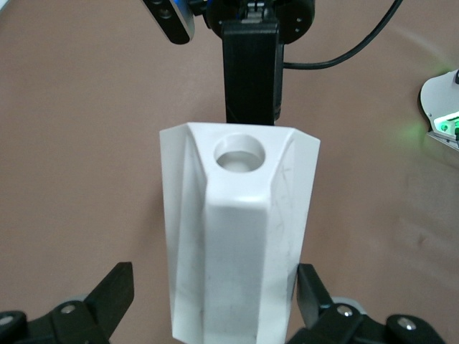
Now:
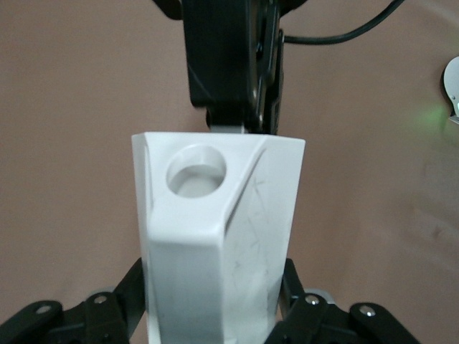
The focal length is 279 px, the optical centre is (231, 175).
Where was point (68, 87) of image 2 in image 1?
[71, 103]
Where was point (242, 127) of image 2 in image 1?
moved
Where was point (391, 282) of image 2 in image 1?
[380, 288]
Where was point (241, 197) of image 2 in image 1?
moved
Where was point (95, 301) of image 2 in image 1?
on the gripper
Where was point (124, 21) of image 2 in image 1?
[125, 43]
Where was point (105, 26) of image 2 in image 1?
[107, 46]
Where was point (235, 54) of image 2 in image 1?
moved
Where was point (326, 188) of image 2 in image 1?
[316, 198]
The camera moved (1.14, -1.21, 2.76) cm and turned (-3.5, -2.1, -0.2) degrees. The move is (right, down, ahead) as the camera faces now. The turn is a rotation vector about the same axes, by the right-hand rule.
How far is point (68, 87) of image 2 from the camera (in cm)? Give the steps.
Match in image 1: (71, 103)
Lens distortion: small
With the camera's turn undone = (71, 103) rotated by (3.5, 2.1, 0.2) degrees = (82, 86)
Parallax in x = 82 - 68 = 14 px
Pixels from centre = 82 - 231 = -149 px
Depth = (focal length · move right - pixels from centre · move ahead) / parallax = (279 · 1.14 - (-149) · 2.76) / 14 = (318.06 - (-411.24)) / 14 = 729.3 / 14 = 52.1 cm
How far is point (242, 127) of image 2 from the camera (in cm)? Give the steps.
Match in image 1: it moved, so can't triangulate
Depth ≈ 13.7 cm
